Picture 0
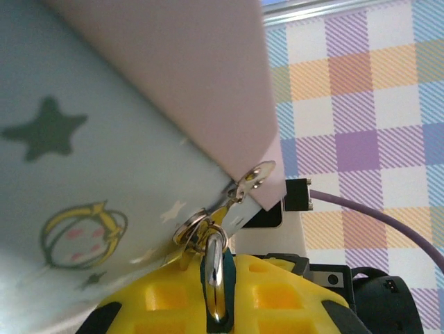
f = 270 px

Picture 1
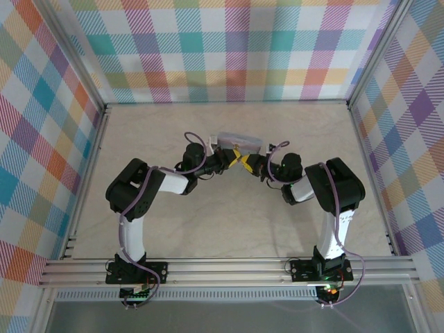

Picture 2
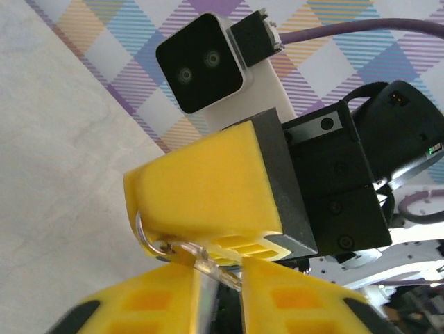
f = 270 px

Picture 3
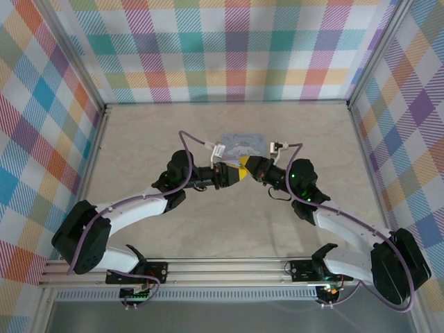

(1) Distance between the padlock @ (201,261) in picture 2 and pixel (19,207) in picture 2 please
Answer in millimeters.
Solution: 313 mm
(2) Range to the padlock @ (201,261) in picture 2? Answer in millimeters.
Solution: 81 mm
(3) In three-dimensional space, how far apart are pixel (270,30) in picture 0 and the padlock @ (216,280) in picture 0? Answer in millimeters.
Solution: 711 mm
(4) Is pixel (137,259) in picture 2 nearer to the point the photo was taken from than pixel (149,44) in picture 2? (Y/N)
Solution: Y
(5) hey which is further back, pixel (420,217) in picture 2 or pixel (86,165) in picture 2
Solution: pixel (86,165) in picture 2
